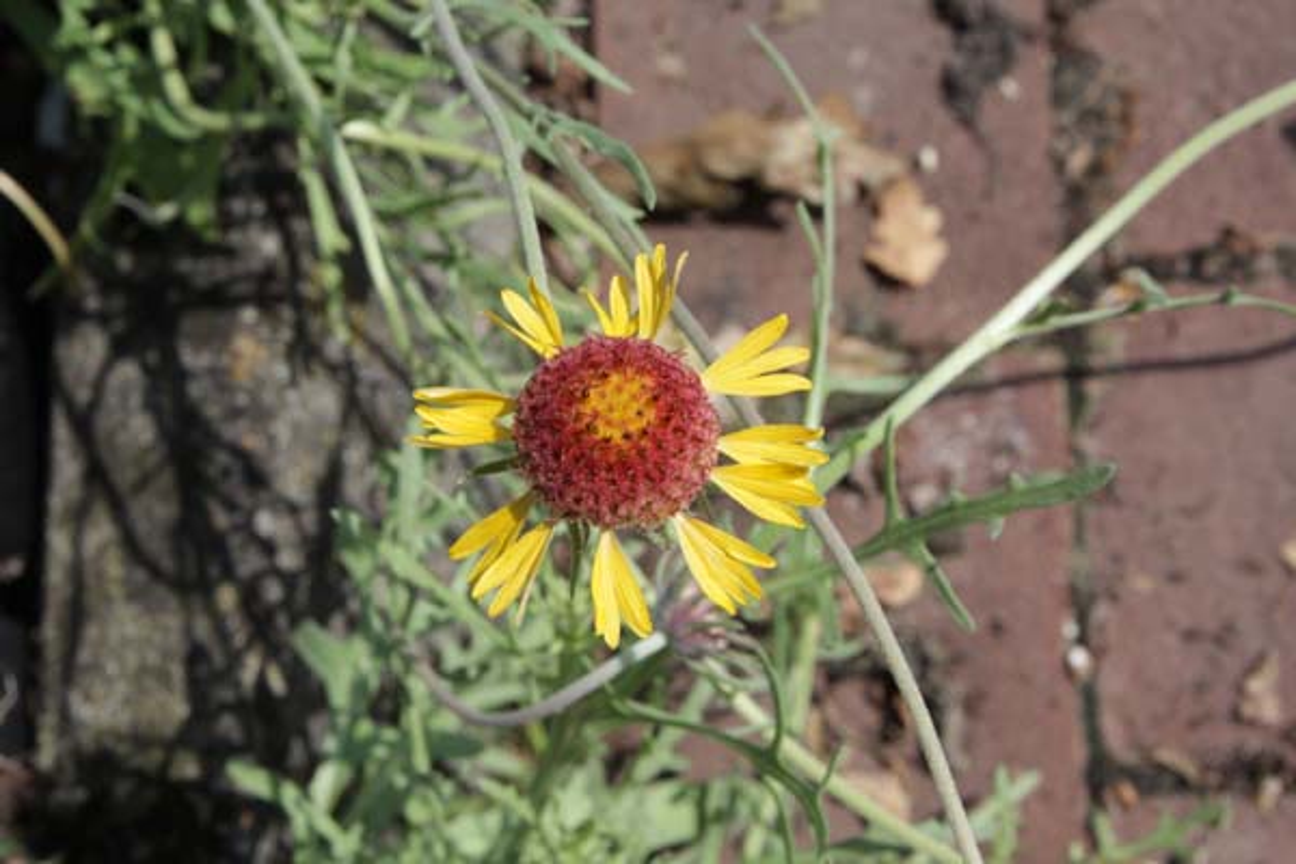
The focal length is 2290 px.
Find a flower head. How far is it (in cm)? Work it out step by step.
Pixel: (627, 450)
Edge pixels: (411, 441), (821, 433)
Apparent size = √((821 − 411)² + (441 − 433)²) = 410 px
Real size ≈ 4.9 cm
Depth = focal length × real size / apparent size = 2290 × 4.9 / 410 = 27.4 cm
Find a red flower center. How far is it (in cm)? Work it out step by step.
Pixel: (616, 433)
Edge pixels: (517, 413), (716, 452)
Apparent size = √((716 − 517)² + (452 − 413)²) = 203 px
Real size ≈ 2.4 cm
Depth = focal length × real size / apparent size = 2290 × 2.4 / 203 = 27.1 cm
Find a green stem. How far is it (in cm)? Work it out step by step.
Pixel: (817, 245)
Edge pixels: (752, 24), (821, 422)
Apparent size = √((821 − 752)² + (422 − 24)²) = 404 px
Real size ≈ 5.6 cm
Depth = focal length × real size / apparent size = 2290 × 5.6 / 404 = 31.7 cm
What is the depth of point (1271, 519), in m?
0.41
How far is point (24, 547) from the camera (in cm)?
43.9
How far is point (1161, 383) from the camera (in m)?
0.41
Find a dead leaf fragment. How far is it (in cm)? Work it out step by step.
Pixel: (759, 160)
Edge pixels: (597, 173), (901, 158)
Apparent size = √((901 − 597)² + (173 − 158)²) = 304 px
Real size ≈ 5.6 cm
Depth = focal length × real size / apparent size = 2290 × 5.6 / 304 = 42.2 cm
